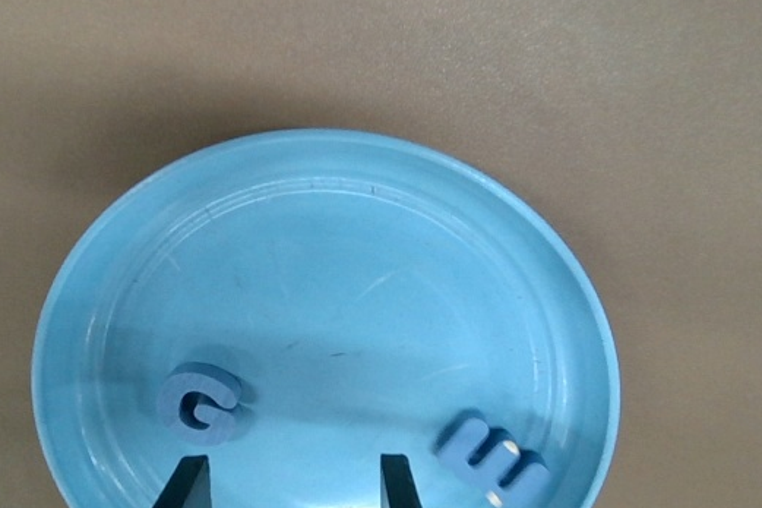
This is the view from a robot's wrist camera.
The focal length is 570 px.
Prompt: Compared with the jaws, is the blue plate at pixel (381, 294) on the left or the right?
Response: right

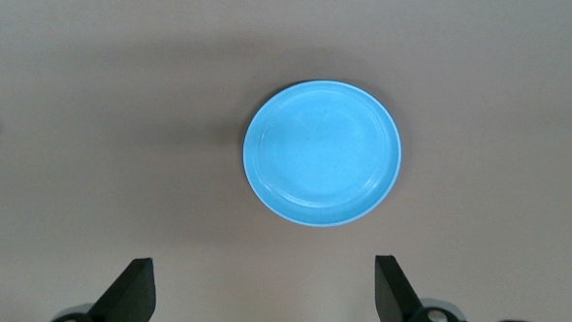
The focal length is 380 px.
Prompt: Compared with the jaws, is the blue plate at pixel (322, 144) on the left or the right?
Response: right

